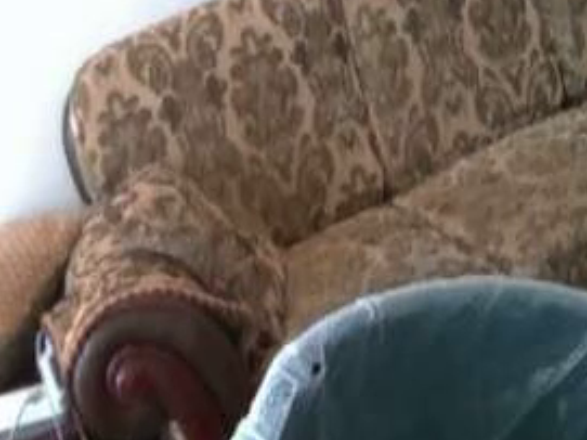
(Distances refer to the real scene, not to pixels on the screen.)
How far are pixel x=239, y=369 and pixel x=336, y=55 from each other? 0.81 meters
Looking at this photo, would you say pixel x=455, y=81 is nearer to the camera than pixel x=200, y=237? nope
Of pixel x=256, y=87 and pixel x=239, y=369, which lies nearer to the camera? pixel x=239, y=369
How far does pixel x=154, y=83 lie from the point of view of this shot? 1.81 meters
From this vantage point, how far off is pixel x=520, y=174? 1.72 meters
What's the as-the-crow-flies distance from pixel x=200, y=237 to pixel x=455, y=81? 0.87 meters
